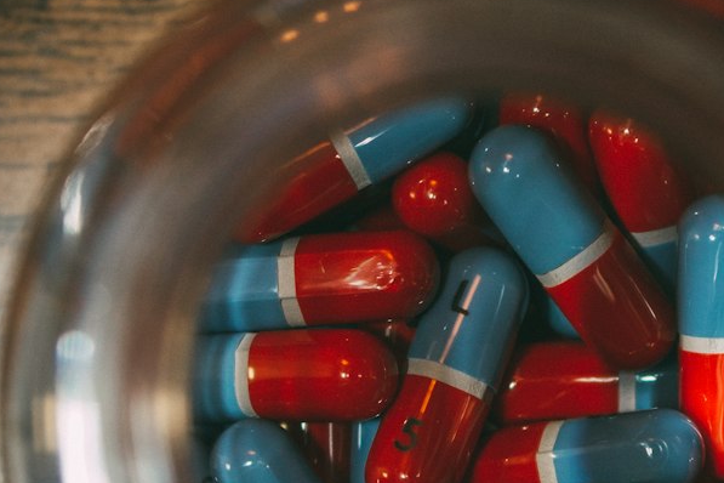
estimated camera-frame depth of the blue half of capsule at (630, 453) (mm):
128
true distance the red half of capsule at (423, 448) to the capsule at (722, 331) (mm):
23
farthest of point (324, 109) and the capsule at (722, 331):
capsule at (722, 331)
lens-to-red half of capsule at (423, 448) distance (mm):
130
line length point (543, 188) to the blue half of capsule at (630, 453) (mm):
20
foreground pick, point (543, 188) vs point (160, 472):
point (160, 472)
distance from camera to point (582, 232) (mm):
128
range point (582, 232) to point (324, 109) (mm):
28
